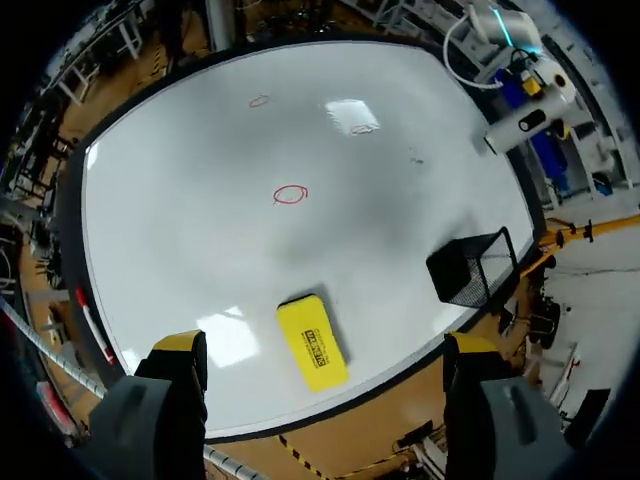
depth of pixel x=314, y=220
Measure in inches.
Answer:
9.6 in.
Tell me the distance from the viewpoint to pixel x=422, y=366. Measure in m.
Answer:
0.251 m.
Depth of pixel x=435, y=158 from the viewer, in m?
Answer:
0.287 m.
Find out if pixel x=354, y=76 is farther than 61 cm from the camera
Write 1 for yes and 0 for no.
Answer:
0
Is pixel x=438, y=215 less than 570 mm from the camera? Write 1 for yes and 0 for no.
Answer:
1
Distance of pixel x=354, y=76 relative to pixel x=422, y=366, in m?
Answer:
0.487 m.
